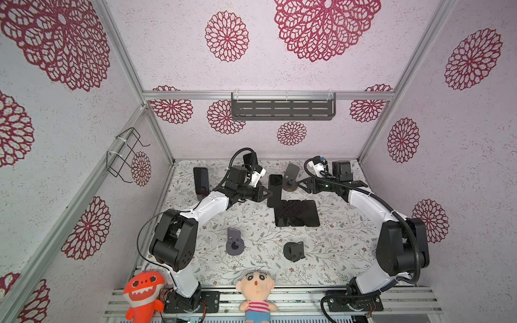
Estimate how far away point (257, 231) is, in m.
0.94
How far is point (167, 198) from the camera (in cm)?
106.7
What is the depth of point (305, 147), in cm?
122.4
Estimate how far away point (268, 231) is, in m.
0.94
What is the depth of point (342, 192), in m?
0.67
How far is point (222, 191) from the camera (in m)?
0.68
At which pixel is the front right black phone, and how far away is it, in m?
(311, 217), 0.981 m
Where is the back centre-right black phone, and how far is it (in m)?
(311, 217), 0.982 m
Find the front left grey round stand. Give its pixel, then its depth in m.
(235, 245), 0.847 m
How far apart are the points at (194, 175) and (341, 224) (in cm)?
74.9
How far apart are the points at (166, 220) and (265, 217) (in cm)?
57.4
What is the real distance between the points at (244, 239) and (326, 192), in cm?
49.8
